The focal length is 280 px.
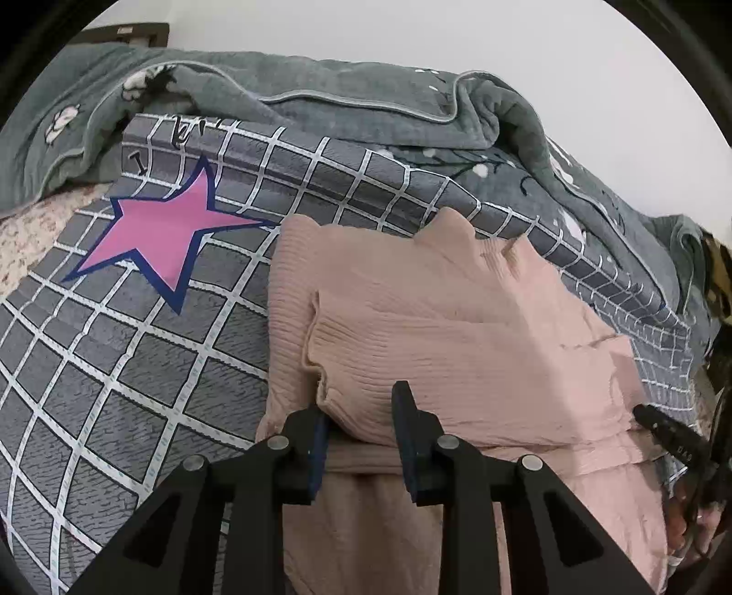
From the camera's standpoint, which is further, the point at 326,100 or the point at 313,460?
the point at 326,100

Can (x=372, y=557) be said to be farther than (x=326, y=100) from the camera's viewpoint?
No

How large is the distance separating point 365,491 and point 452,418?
5.3 centimetres

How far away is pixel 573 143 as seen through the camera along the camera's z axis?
0.462 metres

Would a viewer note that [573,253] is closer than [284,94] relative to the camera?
No

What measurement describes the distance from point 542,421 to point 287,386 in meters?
0.142

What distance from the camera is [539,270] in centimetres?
26.3

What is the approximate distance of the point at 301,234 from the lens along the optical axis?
165 millimetres

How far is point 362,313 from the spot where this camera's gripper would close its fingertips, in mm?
39

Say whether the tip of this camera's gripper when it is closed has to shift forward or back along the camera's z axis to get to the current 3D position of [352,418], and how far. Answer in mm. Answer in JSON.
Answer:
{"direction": "back", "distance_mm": 24}

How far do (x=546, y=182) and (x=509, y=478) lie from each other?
1.219ft

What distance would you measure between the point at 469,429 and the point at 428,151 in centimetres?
28.1

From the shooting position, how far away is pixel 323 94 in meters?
0.224

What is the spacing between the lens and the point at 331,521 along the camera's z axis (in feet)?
0.281

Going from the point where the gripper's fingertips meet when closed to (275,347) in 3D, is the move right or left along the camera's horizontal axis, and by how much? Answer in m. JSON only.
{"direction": "left", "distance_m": 0.039}

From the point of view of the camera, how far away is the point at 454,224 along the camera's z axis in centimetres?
24.7

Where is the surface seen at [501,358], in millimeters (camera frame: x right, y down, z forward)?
(81, 24, 147)

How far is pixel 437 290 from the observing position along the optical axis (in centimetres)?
19.0

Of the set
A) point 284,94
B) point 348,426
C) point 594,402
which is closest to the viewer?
point 348,426

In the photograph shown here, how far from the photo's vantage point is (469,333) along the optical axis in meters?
0.151

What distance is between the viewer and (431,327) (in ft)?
0.479

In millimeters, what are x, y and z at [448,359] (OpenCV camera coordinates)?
(43, 21, 135)

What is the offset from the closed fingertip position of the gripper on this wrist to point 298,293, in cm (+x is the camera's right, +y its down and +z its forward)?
(-3.1, -4.7, 1.0)

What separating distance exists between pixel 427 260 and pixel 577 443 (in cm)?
18.3

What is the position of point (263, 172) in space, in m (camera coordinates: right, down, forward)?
(-0.090, -0.133, 0.223)

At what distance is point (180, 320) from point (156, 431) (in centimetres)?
6.4

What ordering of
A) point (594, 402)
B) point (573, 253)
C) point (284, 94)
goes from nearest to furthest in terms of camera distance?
point (594, 402) < point (284, 94) < point (573, 253)
